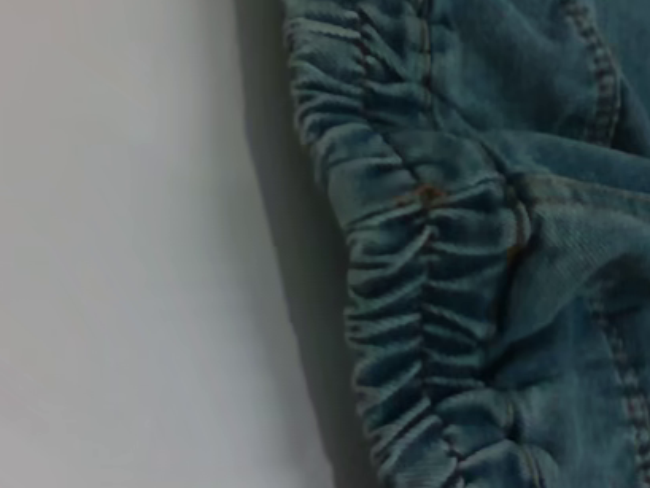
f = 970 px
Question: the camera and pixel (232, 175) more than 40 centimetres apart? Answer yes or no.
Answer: no

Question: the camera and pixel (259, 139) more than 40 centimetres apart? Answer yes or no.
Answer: no

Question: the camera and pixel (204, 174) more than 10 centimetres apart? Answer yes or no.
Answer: yes

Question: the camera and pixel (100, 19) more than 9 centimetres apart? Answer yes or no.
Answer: yes

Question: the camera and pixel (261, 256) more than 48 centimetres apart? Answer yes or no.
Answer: no

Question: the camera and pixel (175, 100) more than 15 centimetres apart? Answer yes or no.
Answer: yes

